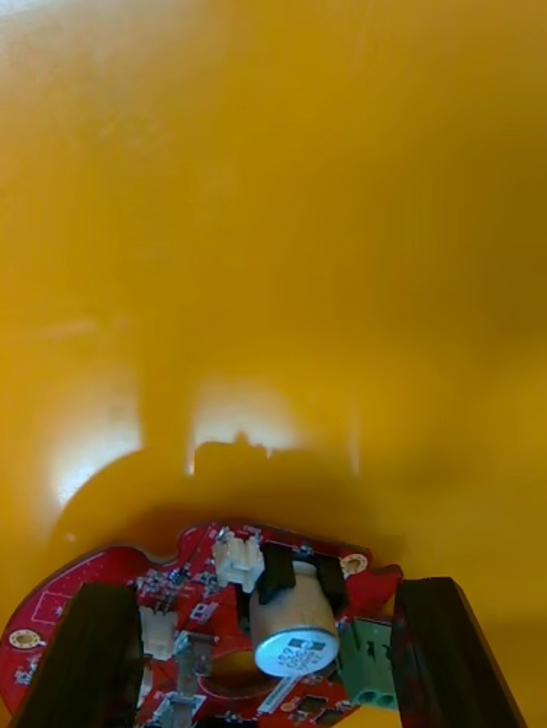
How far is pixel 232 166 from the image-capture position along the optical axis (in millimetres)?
90

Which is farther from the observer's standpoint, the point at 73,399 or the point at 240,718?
the point at 240,718

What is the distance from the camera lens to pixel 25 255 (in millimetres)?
98

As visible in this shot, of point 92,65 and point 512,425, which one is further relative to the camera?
point 512,425

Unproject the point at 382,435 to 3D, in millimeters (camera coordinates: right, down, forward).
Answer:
(22, 14, 114)

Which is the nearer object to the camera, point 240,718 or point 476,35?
point 476,35

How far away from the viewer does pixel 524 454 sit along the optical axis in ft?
0.381

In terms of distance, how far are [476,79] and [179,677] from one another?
132 millimetres

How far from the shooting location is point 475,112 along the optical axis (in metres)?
0.086

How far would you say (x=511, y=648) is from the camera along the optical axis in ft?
0.466

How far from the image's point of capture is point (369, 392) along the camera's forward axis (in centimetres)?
11.0

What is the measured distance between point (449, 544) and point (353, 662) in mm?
33

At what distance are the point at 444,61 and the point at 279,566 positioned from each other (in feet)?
0.298

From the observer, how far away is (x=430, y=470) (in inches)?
4.65

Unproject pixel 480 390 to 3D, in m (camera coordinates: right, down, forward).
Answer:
(0.040, 0.005, 0.109)

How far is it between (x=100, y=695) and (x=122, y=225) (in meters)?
0.072

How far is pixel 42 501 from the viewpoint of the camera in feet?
0.403

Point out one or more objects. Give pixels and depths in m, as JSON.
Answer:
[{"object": "round red circuit board", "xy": [179, 588], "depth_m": 0.116}]
